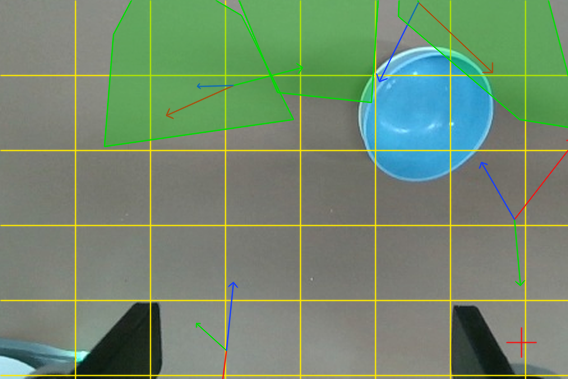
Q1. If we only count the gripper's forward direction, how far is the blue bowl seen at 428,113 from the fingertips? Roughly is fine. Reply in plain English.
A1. For the fingertips to be even with the blue bowl seen at 428,113, the arm must advance 377 millimeters.

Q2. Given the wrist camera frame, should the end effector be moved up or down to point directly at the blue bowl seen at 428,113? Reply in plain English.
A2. In the camera picture, the jaws need to travel toward the blue bowl seen at 428,113 by going up.

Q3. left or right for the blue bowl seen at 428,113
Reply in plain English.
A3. Compared with the jaws, the blue bowl seen at 428,113 is off to the right.

